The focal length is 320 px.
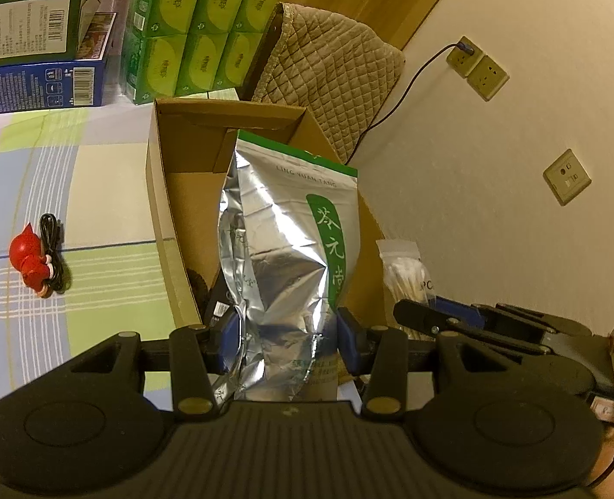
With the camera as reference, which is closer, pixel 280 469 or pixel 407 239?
pixel 280 469

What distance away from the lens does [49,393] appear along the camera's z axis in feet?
0.162

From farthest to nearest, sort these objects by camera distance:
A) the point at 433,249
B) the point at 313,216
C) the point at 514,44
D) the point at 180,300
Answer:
the point at 433,249, the point at 514,44, the point at 180,300, the point at 313,216

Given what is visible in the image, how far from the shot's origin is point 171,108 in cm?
32.0

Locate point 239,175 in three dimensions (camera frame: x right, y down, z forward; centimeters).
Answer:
(-3.1, -3.4, 14.2)

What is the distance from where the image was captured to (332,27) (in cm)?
60.0

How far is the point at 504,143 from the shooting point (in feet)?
1.968

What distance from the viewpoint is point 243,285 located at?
0.136 meters

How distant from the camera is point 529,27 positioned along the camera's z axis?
45.9 cm

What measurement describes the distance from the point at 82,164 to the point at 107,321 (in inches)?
9.00

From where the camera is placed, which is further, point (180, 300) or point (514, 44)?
point (514, 44)

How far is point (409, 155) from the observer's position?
83.3cm

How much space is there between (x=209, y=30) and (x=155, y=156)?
0.956ft

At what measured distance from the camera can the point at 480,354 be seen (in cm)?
8.2

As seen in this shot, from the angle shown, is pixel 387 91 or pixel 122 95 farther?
pixel 387 91

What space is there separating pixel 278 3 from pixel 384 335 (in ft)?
2.246

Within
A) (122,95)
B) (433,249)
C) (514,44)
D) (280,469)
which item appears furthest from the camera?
(433,249)

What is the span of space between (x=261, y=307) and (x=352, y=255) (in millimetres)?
50

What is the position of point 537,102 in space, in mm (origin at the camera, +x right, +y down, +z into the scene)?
(501, -307, 509)

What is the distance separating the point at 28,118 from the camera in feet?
1.094

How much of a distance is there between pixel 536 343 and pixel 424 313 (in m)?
0.087

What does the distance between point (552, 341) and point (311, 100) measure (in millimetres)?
753

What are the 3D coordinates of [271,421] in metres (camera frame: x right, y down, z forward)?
(-0.007, 0.034, 0.058)
